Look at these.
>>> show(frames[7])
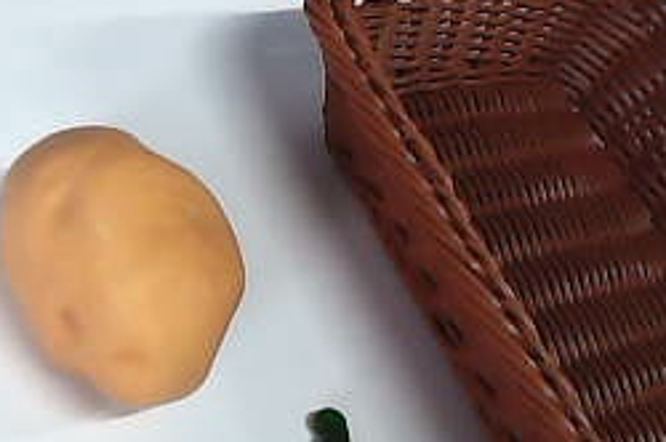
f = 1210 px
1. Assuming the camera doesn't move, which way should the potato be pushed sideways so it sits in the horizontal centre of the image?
Right.
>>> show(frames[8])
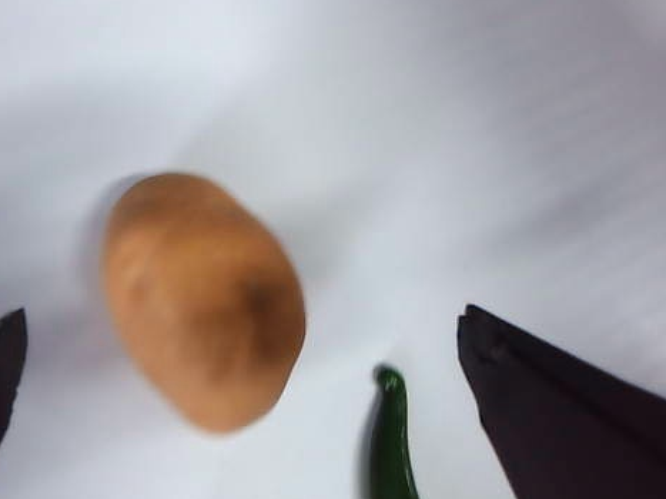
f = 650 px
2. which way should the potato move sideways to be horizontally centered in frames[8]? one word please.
Right.
